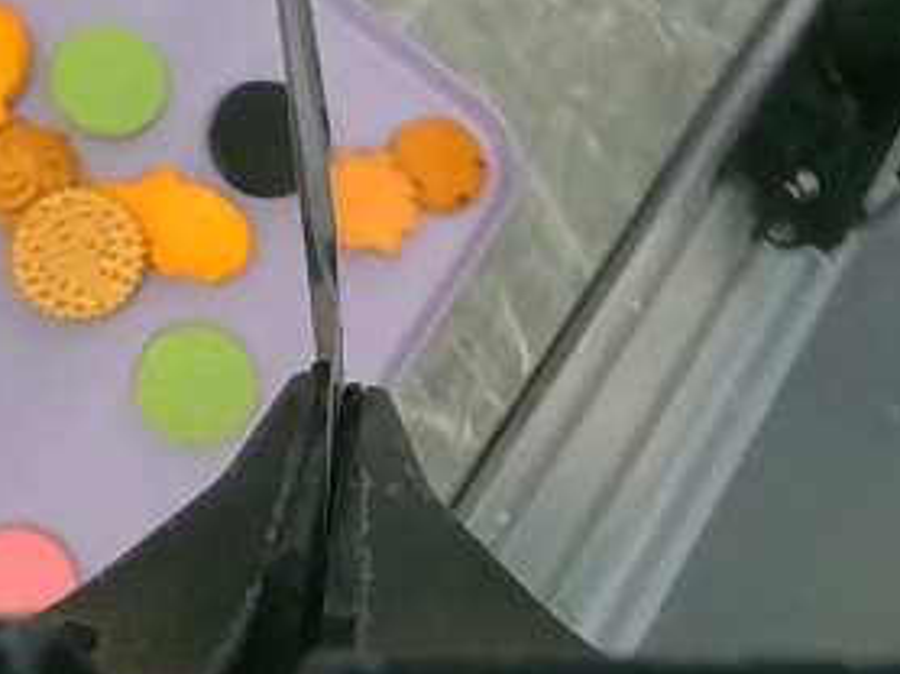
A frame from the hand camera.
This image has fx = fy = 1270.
Does the width of the orange cookie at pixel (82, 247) exceed 10 centimeters? Write 1 for yes and 0 for no. Answer: 0
Which direction on screen, down or up, brings the orange cookie to the pink disc? Answer: down
